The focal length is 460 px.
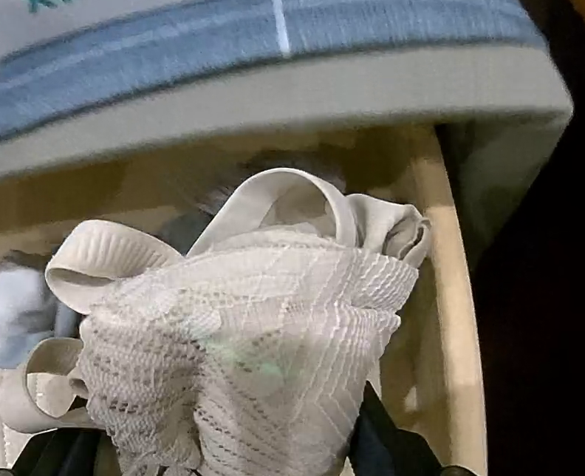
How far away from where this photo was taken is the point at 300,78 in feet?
0.434

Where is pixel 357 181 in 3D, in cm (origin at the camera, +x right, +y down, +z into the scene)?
(3.8, -3.3, 26.6)

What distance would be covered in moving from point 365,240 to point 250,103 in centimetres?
5.2

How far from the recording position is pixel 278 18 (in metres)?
0.137

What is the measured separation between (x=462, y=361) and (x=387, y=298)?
71 millimetres

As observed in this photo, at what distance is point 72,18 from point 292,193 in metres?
0.116

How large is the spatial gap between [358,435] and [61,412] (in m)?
0.069

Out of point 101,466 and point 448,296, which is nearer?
point 101,466

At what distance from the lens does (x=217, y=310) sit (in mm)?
88

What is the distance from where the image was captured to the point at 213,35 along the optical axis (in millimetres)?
138

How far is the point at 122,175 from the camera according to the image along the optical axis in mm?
295

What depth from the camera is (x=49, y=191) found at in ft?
0.983

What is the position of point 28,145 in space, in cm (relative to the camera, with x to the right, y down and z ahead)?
(-9.1, -3.4, 13.8)

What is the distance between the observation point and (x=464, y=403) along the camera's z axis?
0.149m

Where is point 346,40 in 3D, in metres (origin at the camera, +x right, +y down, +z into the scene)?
(0.018, -0.061, 0.132)

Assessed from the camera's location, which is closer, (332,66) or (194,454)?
(194,454)

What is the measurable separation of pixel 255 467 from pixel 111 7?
0.529ft

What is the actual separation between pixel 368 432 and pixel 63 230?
261 millimetres

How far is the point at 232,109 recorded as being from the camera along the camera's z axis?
132 millimetres

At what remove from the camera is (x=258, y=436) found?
0.090 m
